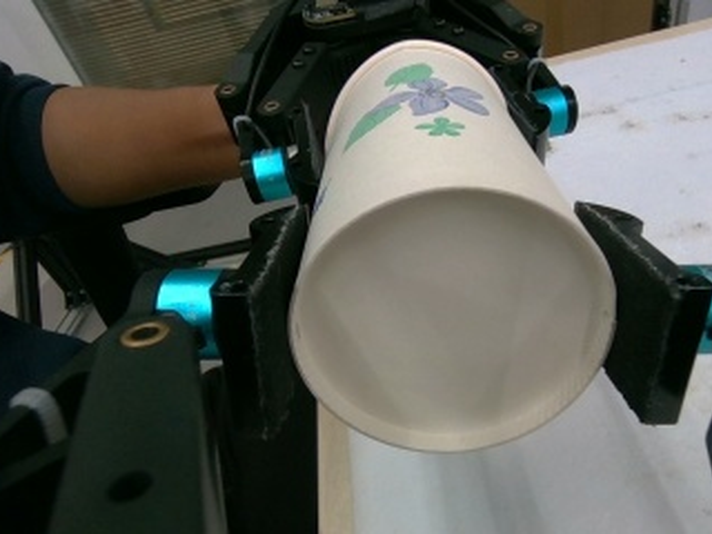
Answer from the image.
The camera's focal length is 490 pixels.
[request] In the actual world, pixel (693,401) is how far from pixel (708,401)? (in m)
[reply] 0.006 m
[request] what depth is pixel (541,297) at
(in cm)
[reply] 7.2 cm
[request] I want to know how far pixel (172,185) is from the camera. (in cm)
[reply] 34.4 cm
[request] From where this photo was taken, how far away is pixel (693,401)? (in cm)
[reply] 18.0 cm
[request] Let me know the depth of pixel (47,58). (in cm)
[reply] 179.1 cm
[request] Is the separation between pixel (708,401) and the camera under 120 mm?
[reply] no
